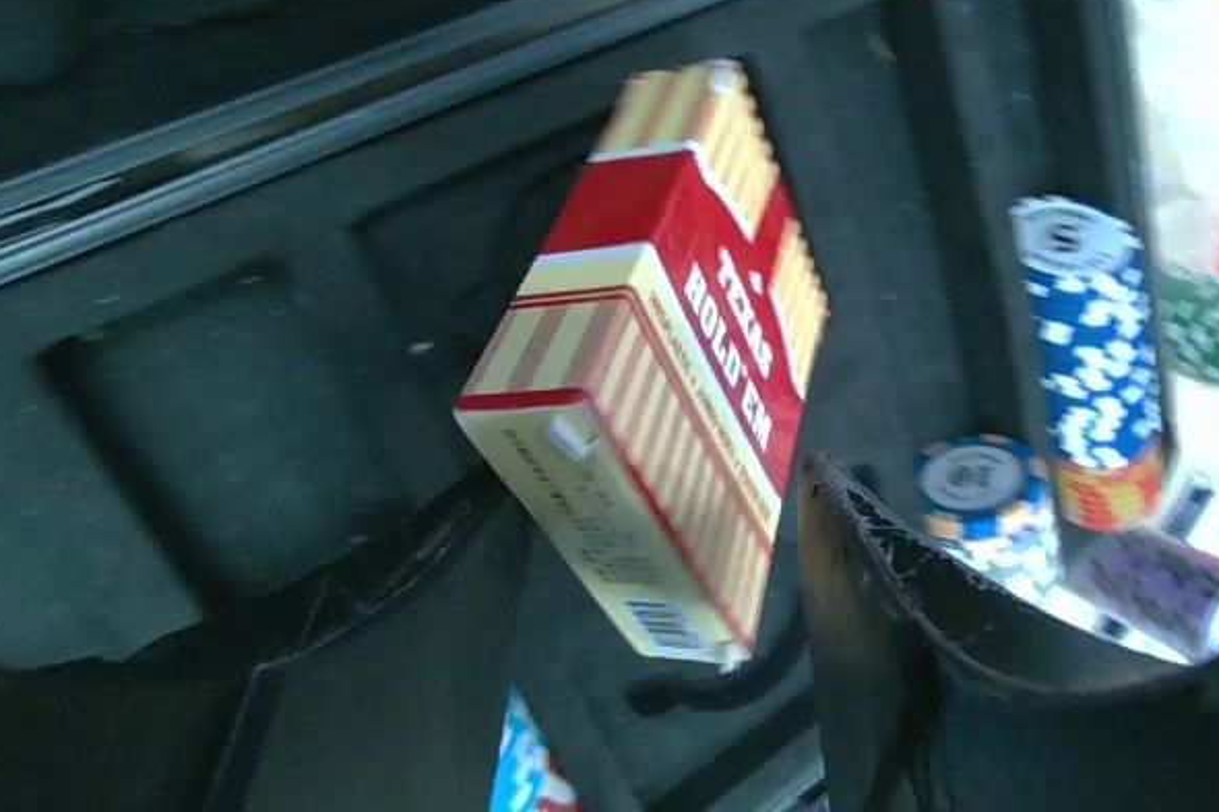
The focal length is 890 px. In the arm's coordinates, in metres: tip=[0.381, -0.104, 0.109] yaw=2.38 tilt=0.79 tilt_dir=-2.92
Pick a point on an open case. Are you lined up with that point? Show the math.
Open case: at (215, 420)
Where the gripper would land if it went straight down: (665, 474)
Error right in the image ≈ -0.065 m
Error up in the image ≈ 0.002 m
Image right, in the arm's axes = (cos(yaw), sin(yaw)) = (cos(2.38), sin(2.38)) = (-0.724, 0.690)
Image up, in the arm's axes = (-sin(yaw), cos(yaw)) = (-0.690, -0.724)
Move = error right × image right + error up × image up = -0.065 × (-0.724, 0.690) + 0.002 × (-0.690, -0.724) = (0.046, -0.046) m
Target = tip + move = (0.381, -0.104) + (0.046, -0.046) = (0.427, -0.150) m
Length of the move = √(0.046² + (-0.046)²) = 0.065 m
Lined up (within 0.02 m)? 0.065 ≥ 0.02, so no
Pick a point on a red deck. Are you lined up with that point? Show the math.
Red deck: at (647, 346)
Where the gripper would land if it went straight down: (665, 474)
Error right in the image ≈ -0.010 m
Error up in the image ≈ 0.026 m
Image right, in the arm's axes = (cos(yaw), sin(yaw)) = (cos(2.38), sin(2.38)) = (-0.724, 0.690)
Image up, in the arm's axes = (-sin(yaw), cos(yaw)) = (-0.690, -0.724)
Move = error right × image right + error up × image up = -0.010 × (-0.724, 0.690) + 0.026 × (-0.690, -0.724) = (-0.011, -0.026) m
Target = tip + move = (0.381, -0.104) + (-0.011, -0.026) = (0.370, -0.130) m
Length of the move = √((-0.011)² + (-0.026)²) = 0.028 m
Lined up (within 0.02 m)? 0.028 ≥ 0.02, so no
